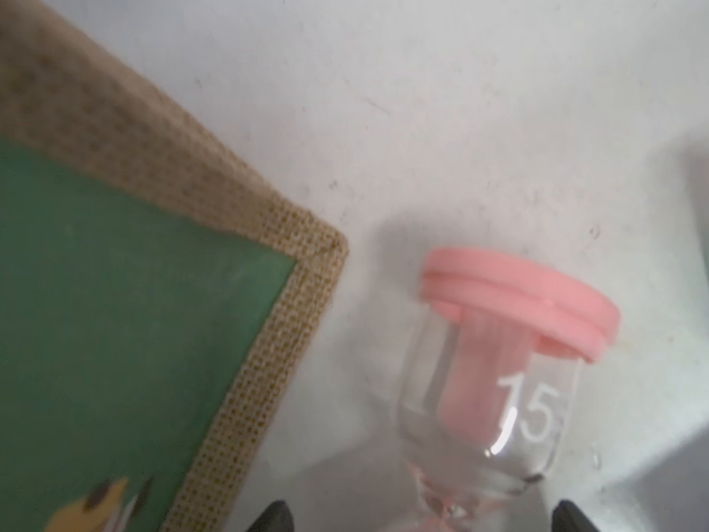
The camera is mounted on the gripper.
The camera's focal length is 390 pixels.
Looking through the wrist camera, the vertical separation between the gripper's forward line and the hourglass is 4.5 centimetres up.
Moving straight along its axis, the tool tip reaches the level of the hourglass after 0.8 centimetres.
The lateral offset of the hourglass from the gripper fingertips is 2.3 centimetres to the right.
